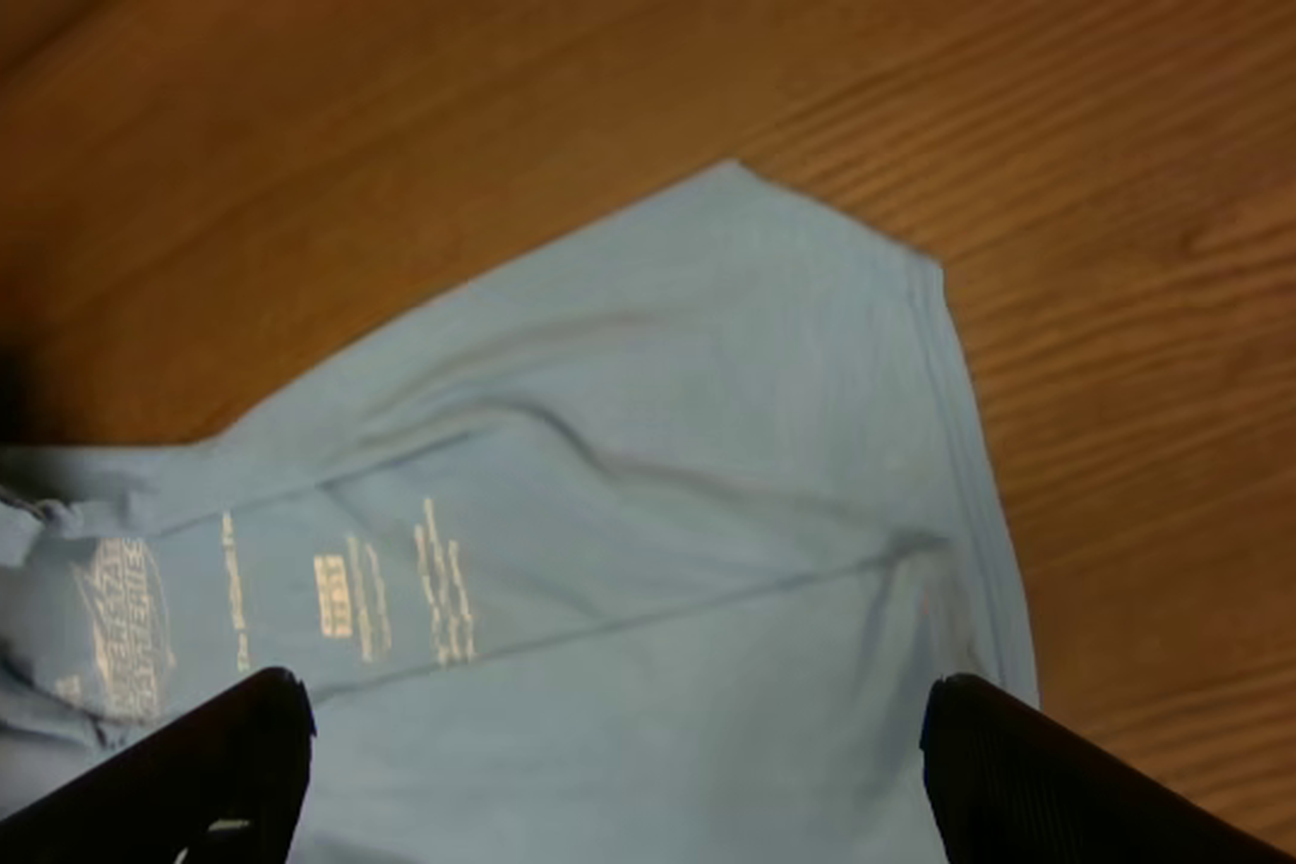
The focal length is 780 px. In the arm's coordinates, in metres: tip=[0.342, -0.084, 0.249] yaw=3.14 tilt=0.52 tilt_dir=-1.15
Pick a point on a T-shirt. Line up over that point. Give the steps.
T-shirt: pixel (598, 529)
Where the gripper would land: (749, 531)
Gap right in the picture: about -0.070 m
Gap up in the picture: about -0.001 m
Picture right, in the arm's axes = (cos(yaw), sin(yaw)) = (cos(3.14), sin(3.14)) = (-1.000, 0.002)
Picture up, in the arm's axes = (-sin(yaw), cos(yaw)) = (-0.002, -1.000)
Move = gap right * picture right + gap up * picture up = -0.070 * (-1.000, 0.002) + (-0.001) * (-0.002, -1.000) = (0.070, 0.001) m
Goal = tip + move = (0.342, -0.084) + (0.070, 0.001) = (0.412, -0.083) m
Length of the move = sqrt(0.070^2 + 0.001^2) = 0.070 m
Lined up to begin with (within 0.02 m)? 0.070 >= 0.02, so no
